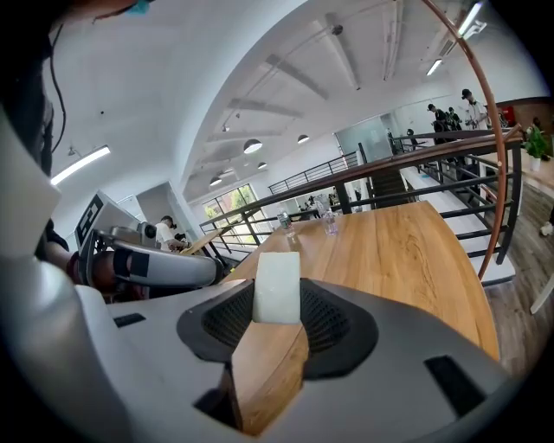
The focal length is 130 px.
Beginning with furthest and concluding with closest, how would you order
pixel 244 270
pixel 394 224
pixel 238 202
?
pixel 238 202, pixel 244 270, pixel 394 224

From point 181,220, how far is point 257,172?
417.3cm

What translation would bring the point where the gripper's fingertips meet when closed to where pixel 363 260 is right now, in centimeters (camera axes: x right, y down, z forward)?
(29.4, 9.1, 28.1)

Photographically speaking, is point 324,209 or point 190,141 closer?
point 324,209

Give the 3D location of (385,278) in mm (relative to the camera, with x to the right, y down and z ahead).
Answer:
(298, 170, 288)

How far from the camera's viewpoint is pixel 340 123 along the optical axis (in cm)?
405.7

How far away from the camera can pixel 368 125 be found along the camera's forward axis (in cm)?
371.1

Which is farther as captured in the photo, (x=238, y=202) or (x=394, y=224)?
(x=238, y=202)

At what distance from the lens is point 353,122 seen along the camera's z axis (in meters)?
3.82

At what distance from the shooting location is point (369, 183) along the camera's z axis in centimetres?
348.4

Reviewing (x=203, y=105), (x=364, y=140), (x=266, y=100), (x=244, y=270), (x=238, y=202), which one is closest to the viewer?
(x=244, y=270)

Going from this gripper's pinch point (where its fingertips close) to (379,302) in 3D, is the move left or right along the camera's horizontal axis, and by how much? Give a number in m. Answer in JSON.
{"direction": "right", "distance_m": 0.060}

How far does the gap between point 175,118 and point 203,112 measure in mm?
1222

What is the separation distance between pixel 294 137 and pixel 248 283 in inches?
243.31

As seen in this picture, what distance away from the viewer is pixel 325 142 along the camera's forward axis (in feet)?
15.45

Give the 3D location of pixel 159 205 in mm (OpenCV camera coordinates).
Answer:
(-2980, -297, 2603)

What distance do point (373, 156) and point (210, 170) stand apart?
6428 mm

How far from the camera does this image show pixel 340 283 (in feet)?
1.17

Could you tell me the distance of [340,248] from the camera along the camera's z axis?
496 millimetres

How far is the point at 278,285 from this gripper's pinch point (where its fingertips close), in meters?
0.01

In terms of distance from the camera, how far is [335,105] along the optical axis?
12.005 feet

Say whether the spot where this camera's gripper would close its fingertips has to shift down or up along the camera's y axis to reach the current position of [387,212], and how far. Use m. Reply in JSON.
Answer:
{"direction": "up", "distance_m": 0.078}

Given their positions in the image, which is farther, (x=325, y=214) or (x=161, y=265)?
(x=325, y=214)

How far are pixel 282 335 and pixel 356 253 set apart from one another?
1.178 feet

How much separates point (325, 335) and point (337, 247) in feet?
1.65

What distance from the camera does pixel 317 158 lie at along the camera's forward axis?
5155 millimetres

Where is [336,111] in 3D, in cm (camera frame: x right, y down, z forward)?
(208.8, -388.7, 379.1)
